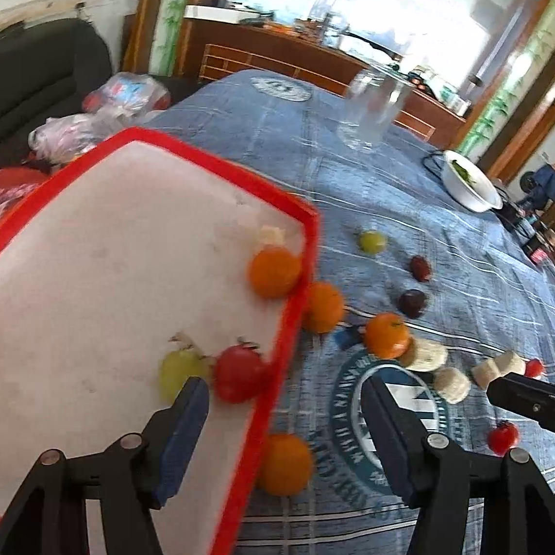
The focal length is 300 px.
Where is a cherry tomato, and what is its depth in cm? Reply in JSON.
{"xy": [241, 368], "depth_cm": 15.3}
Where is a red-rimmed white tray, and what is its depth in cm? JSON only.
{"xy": [41, 346], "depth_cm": 12.9}
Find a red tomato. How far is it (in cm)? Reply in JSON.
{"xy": [535, 368], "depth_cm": 26.4}
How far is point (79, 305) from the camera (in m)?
0.153
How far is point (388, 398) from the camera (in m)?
0.096
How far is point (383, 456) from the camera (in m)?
0.083
